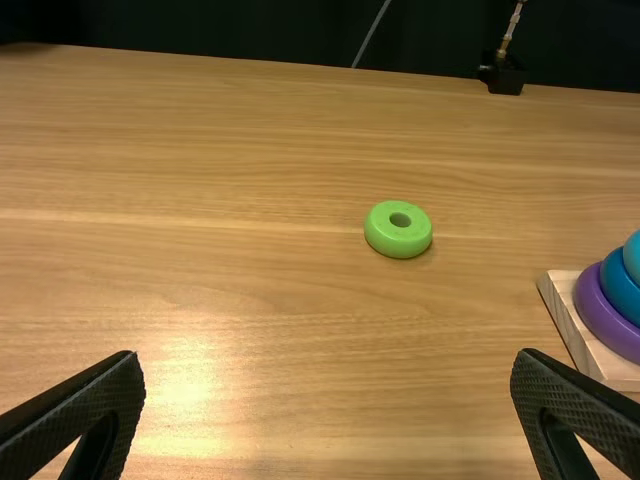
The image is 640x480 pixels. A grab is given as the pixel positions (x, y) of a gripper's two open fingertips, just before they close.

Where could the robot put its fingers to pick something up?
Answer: [[350, 222], [442, 248]]

